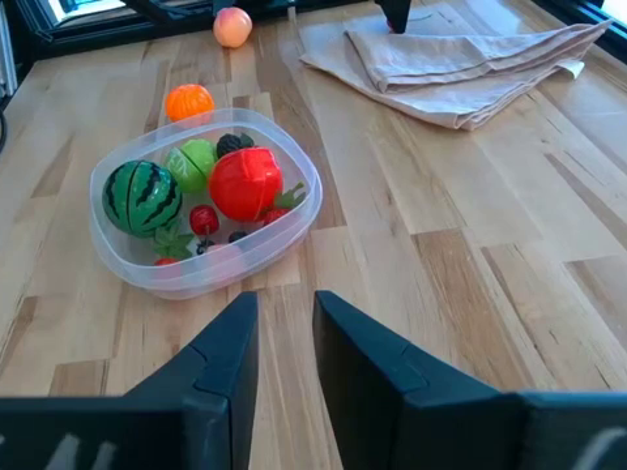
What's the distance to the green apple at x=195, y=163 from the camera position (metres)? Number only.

0.327

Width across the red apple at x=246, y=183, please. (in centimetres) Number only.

5.5

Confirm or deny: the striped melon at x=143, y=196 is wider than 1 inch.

yes

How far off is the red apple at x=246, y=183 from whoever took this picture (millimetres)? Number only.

304

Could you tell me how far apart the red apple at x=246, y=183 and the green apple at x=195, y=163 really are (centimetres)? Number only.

5.0

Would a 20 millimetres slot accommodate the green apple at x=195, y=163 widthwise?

no

